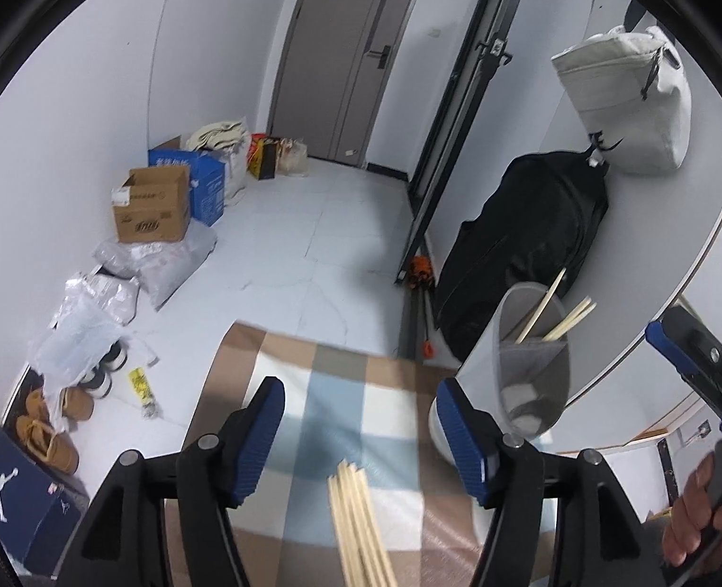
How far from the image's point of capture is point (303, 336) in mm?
872

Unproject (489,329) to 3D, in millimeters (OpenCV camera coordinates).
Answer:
(104, 28, 219)

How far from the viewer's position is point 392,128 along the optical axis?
2.047 m

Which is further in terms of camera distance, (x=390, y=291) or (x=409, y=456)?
(x=390, y=291)

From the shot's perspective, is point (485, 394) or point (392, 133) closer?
point (485, 394)

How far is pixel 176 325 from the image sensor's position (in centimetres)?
76.1

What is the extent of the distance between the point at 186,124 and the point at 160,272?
83.2 centimetres

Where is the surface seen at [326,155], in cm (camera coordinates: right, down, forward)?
(-28.7, -115.6, 224.7)

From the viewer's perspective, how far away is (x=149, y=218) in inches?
29.62

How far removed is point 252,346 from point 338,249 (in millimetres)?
992

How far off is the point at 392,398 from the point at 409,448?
0.063 meters

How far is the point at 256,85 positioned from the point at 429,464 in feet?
7.744

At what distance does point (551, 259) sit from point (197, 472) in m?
0.470

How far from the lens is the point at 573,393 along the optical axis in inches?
14.85

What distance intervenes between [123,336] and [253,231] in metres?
0.776

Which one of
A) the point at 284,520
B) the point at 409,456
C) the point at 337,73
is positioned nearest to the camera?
the point at 284,520

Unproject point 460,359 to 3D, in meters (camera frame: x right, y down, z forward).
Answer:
(0.208, 0.135, 0.577)

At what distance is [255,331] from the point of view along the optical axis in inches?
13.06

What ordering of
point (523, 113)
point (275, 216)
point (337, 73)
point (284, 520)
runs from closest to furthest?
point (284, 520)
point (523, 113)
point (275, 216)
point (337, 73)

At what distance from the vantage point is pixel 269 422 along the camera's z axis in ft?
0.294

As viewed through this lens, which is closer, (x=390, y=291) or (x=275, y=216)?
(x=390, y=291)

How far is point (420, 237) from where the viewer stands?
1.027 metres

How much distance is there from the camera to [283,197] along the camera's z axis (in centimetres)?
153.5
